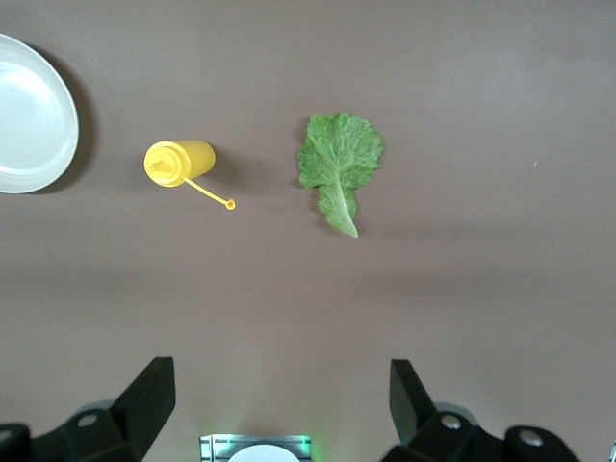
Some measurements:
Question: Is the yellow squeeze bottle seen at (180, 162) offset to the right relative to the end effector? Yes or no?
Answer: no

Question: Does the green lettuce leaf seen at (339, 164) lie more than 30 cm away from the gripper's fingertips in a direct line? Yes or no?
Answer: yes

